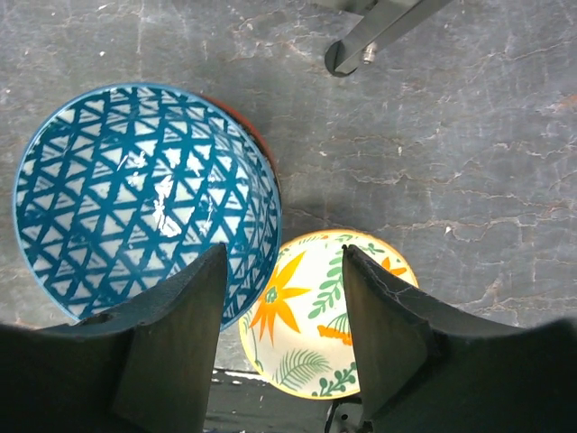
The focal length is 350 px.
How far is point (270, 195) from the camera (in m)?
0.150
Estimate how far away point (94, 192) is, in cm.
17.7
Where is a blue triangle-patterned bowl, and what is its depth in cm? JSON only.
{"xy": [139, 176], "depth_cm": 18.5}
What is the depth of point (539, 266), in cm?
30.9
